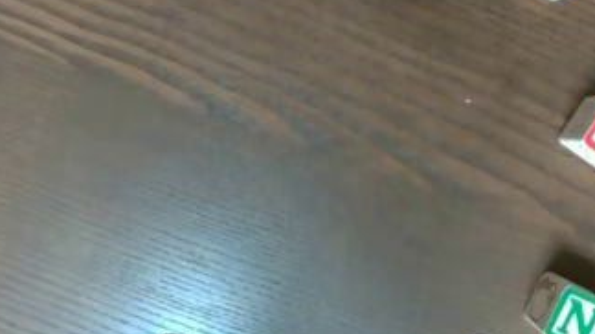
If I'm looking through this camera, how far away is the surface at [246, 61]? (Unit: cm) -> I'd say 33.0 cm.
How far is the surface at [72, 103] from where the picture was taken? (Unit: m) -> Around 0.333 m.
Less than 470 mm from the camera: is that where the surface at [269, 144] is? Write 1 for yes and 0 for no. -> 1
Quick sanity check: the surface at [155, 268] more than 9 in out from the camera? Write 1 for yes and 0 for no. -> 1
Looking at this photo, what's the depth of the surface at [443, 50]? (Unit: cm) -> Roughly 32.8 cm.
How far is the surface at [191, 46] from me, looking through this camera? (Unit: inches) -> Roughly 13.0 in from the viewpoint.
